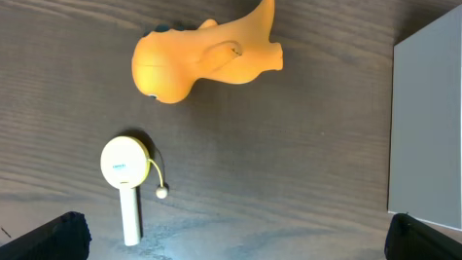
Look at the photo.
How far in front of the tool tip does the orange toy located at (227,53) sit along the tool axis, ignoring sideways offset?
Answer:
18.8 cm
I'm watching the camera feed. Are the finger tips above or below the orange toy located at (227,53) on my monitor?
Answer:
below
